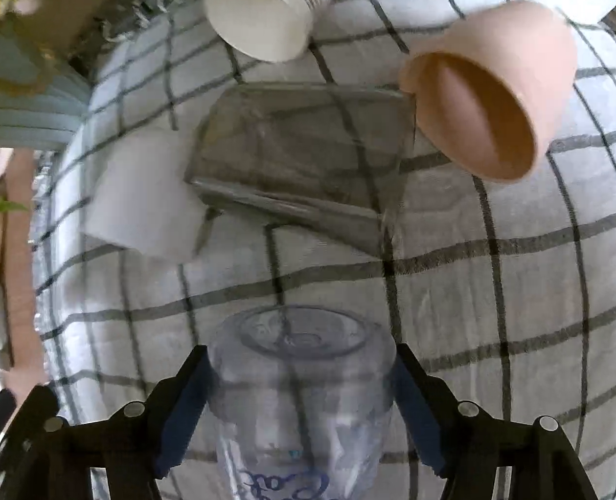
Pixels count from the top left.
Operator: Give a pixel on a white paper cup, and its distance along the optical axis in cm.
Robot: (266, 13), 14 cm
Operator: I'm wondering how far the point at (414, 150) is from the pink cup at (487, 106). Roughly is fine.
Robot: The vector from the pink cup at (487, 106) to the point at (414, 150) has a length of 5 cm.
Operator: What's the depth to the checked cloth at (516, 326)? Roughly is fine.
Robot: The scene depth at the checked cloth at (516, 326) is 12 cm.
